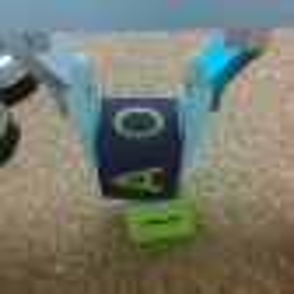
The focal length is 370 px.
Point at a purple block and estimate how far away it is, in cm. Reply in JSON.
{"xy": [138, 148], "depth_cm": 16.6}
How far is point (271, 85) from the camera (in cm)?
28.1
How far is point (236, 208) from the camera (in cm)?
21.2
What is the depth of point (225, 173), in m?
0.229
